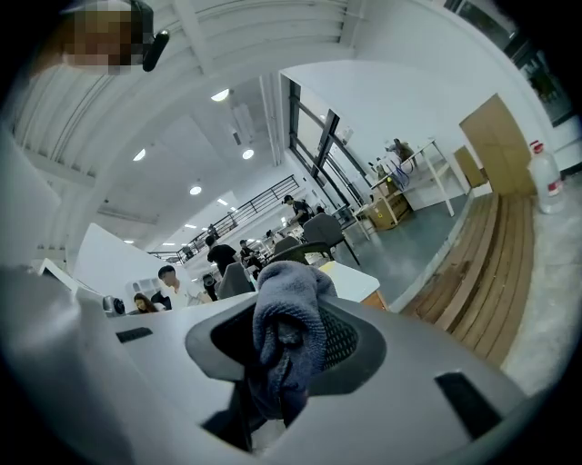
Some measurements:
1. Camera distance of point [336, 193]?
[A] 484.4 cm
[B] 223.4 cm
A
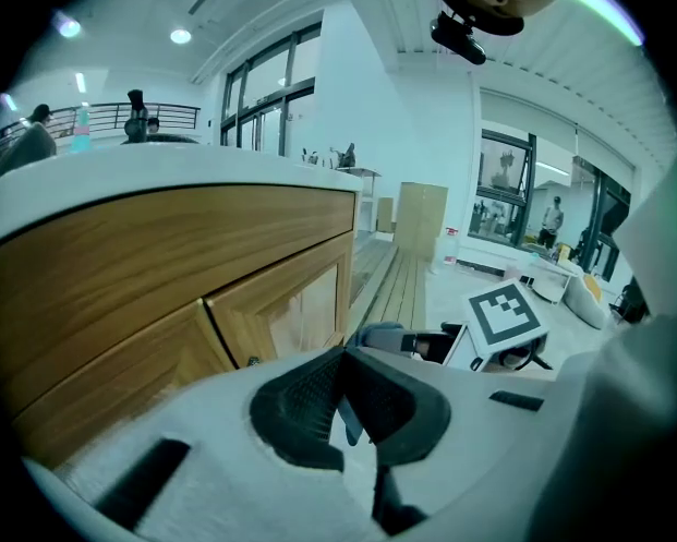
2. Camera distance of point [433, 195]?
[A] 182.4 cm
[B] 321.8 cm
A
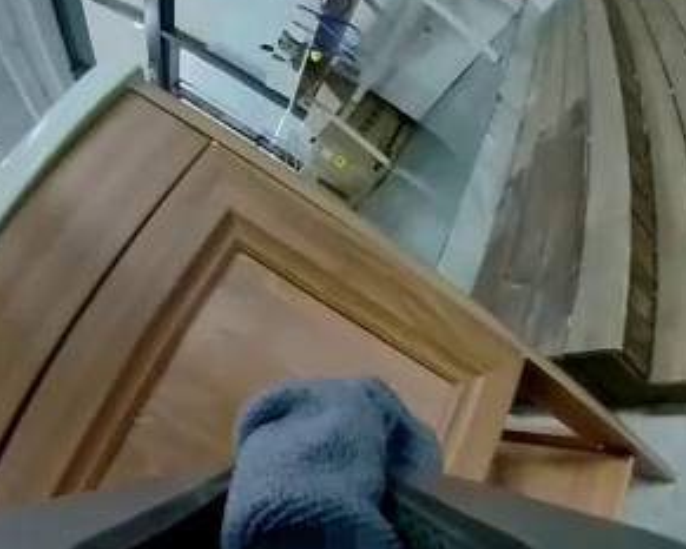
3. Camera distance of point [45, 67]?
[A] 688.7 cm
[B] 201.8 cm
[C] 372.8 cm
C
